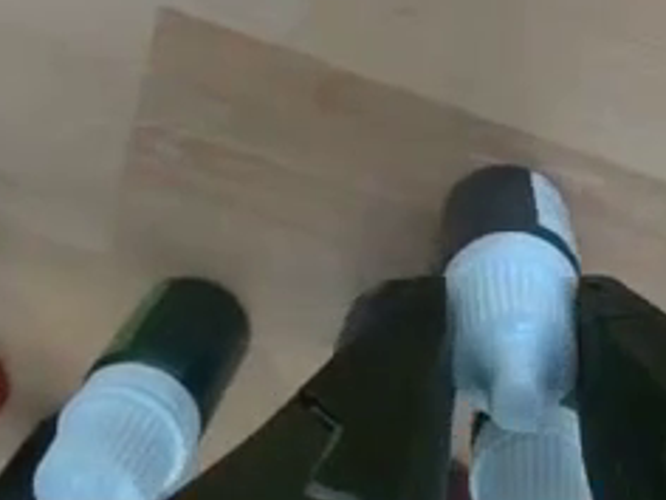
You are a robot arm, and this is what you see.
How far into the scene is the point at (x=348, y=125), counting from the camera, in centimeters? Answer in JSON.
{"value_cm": 13.5}
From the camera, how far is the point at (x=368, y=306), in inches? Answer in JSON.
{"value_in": 5.6}
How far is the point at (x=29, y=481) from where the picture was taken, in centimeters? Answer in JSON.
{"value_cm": 15.4}
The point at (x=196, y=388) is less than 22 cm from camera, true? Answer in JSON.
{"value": true}
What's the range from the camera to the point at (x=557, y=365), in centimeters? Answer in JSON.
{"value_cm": 10.1}
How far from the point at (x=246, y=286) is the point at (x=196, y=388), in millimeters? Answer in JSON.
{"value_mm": 22}
